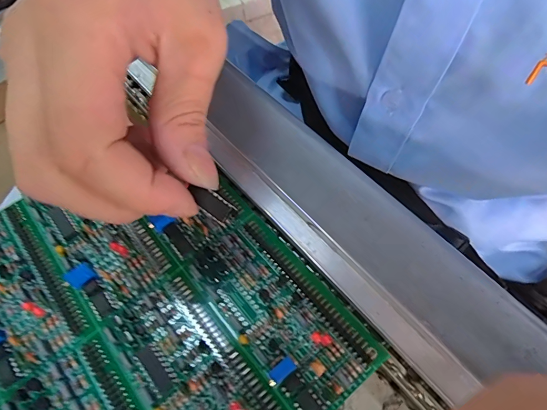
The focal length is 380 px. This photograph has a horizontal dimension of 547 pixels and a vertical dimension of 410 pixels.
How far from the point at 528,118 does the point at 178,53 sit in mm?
147

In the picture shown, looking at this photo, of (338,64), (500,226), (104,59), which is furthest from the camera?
(500,226)

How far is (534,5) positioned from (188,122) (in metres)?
0.13

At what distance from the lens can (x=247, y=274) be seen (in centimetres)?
16.5

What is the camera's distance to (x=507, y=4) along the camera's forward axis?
5.71 inches

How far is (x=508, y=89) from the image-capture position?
6.28 inches

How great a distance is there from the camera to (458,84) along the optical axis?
0.17m

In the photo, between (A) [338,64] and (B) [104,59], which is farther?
(A) [338,64]

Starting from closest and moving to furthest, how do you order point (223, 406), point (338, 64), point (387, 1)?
point (223, 406)
point (387, 1)
point (338, 64)

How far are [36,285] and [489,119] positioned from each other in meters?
0.21

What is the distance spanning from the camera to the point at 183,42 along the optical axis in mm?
127

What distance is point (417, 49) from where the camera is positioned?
166 millimetres

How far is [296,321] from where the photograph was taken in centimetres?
15.5

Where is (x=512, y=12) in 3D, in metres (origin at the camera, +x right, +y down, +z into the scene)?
(0.091, -0.073, 0.146)

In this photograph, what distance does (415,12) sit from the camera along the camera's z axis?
155 mm

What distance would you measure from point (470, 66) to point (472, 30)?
14mm

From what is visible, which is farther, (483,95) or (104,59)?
(483,95)

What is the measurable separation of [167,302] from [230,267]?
30 mm

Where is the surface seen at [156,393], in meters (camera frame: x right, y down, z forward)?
(-0.044, 0.071, 0.144)

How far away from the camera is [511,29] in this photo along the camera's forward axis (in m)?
0.15

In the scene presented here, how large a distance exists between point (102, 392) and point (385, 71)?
0.18 meters

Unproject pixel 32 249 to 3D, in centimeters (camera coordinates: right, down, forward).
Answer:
(-11.1, 2.1, 17.6)

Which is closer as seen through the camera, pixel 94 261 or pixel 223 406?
pixel 223 406
